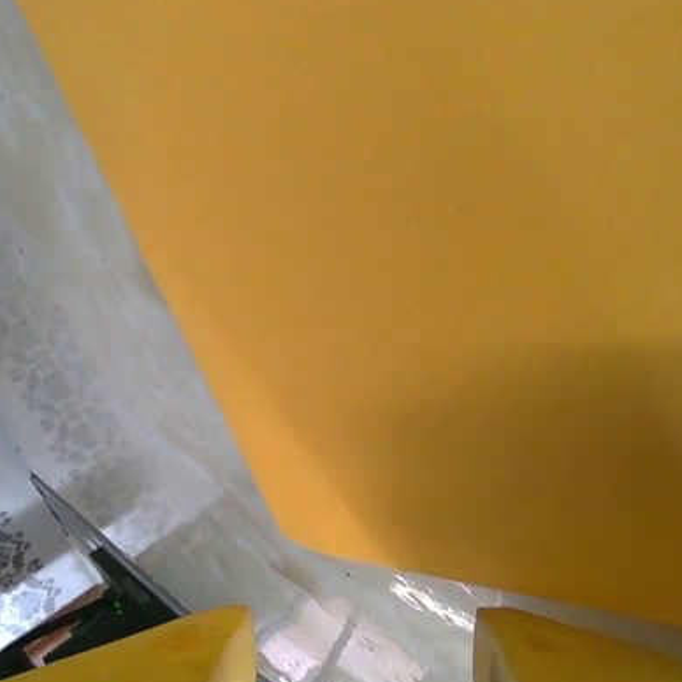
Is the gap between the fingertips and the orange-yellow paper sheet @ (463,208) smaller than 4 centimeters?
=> Nope.
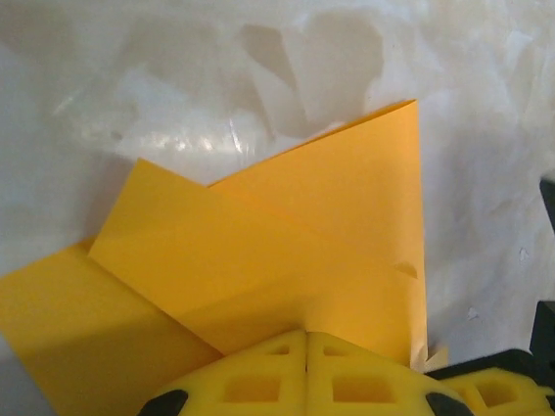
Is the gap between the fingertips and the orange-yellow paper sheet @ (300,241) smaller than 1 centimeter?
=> Nope.
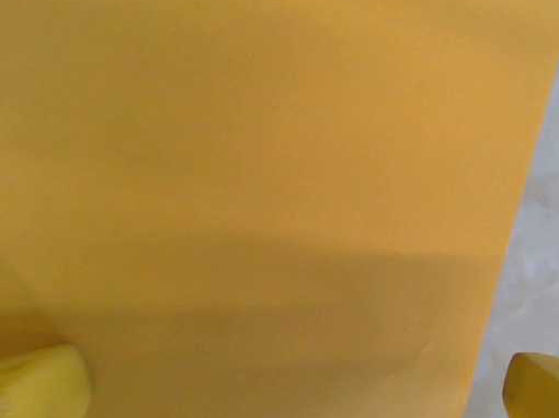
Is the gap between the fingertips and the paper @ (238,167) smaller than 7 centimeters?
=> Yep.
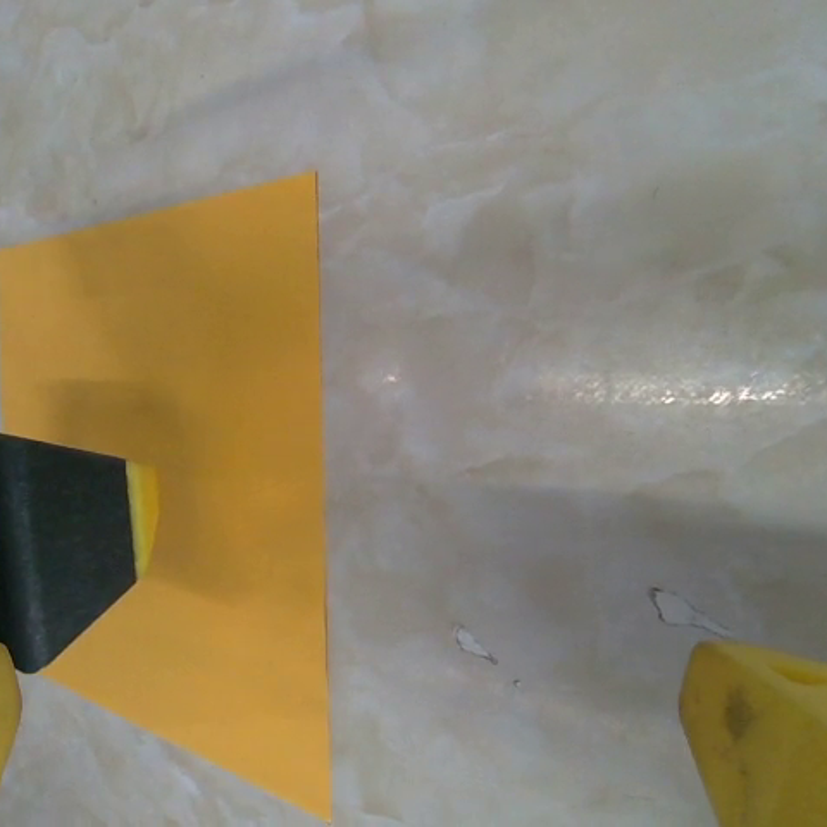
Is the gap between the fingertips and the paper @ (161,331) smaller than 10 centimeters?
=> Nope.
